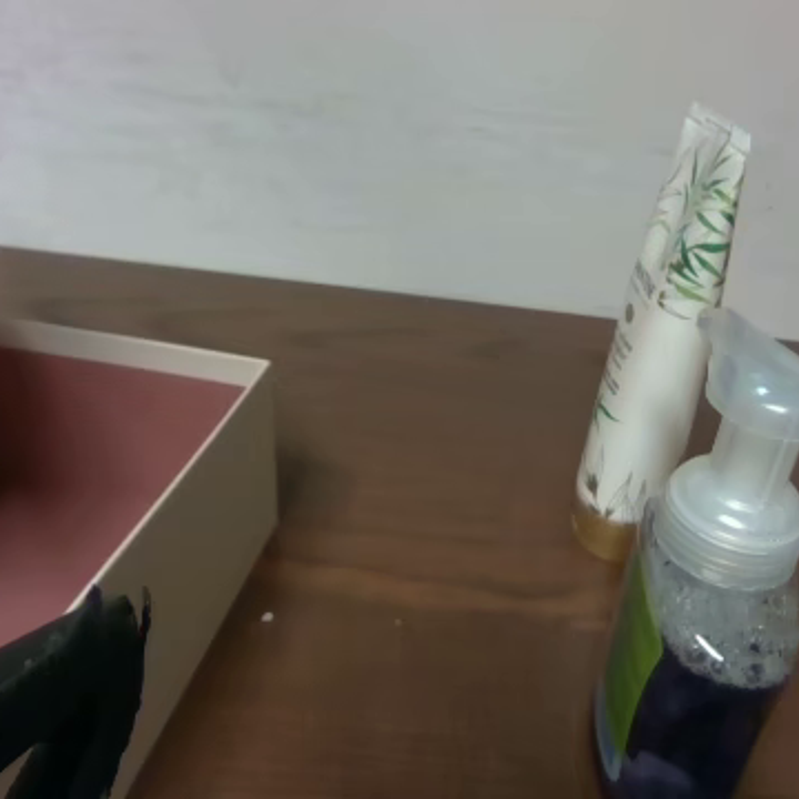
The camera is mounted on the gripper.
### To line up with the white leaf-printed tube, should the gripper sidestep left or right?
right

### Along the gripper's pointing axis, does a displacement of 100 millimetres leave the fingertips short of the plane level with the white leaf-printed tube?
yep

